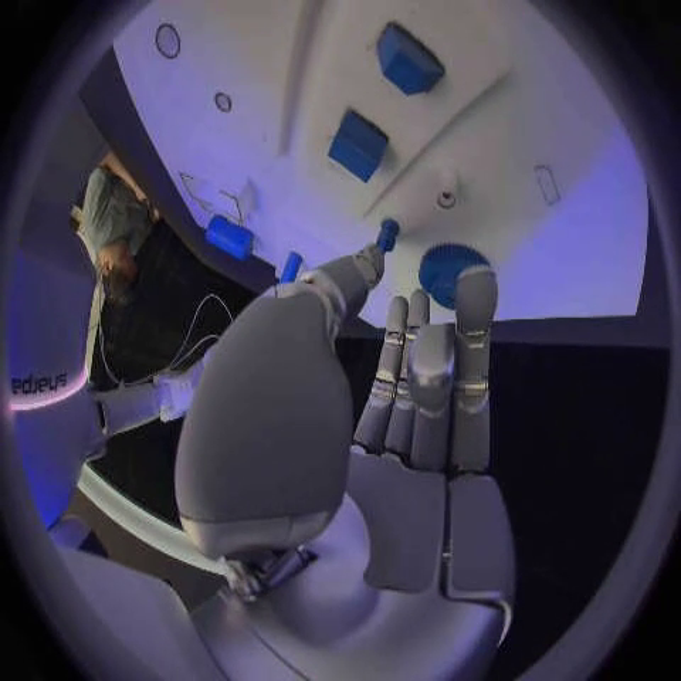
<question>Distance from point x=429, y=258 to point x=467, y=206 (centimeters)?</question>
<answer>5.1cm</answer>
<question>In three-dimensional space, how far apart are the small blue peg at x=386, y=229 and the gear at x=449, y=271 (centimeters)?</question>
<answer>5.2cm</answer>
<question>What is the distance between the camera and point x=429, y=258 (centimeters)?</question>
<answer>13.6cm</answer>
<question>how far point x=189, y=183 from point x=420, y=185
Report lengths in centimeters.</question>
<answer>20.2cm</answer>
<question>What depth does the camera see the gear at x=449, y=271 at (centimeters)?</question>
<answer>12.5cm</answer>
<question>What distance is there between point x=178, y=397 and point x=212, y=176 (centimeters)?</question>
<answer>48.3cm</answer>
